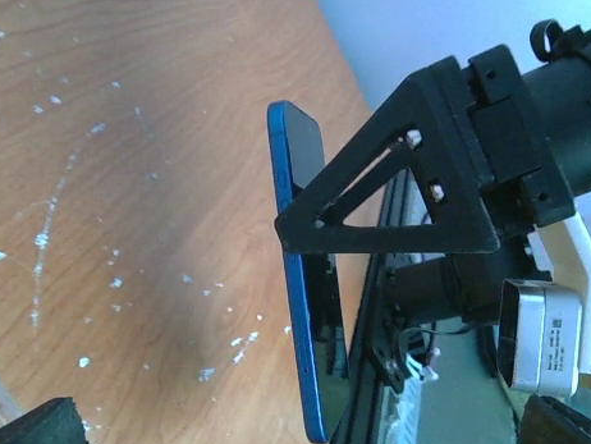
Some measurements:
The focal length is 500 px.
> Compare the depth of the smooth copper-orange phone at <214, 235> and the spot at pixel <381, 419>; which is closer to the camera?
I don't see the smooth copper-orange phone anywhere in the frame.
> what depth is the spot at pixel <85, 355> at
It's roughly 20.8 cm from the lens.
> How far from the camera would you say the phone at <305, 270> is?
Its depth is about 20.3 cm.
